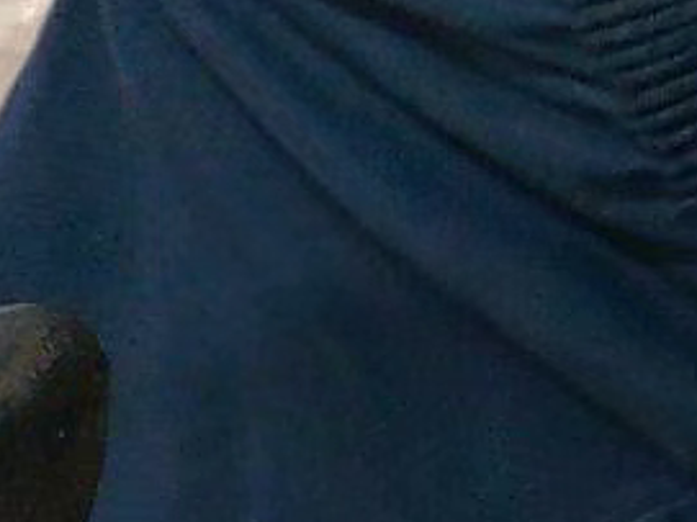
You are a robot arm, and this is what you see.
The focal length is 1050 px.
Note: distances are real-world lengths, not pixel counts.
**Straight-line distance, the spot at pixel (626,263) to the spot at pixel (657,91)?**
Around 0.031 metres, point to point.

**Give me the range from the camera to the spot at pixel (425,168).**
0.206 metres or so.

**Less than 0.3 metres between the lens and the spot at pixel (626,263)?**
Yes

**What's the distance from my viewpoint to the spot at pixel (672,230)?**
0.175 metres from the camera.

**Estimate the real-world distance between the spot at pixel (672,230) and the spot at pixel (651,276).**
roughly 0.011 metres

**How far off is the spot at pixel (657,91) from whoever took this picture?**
The camera is 0.173 metres from the spot at pixel (657,91).

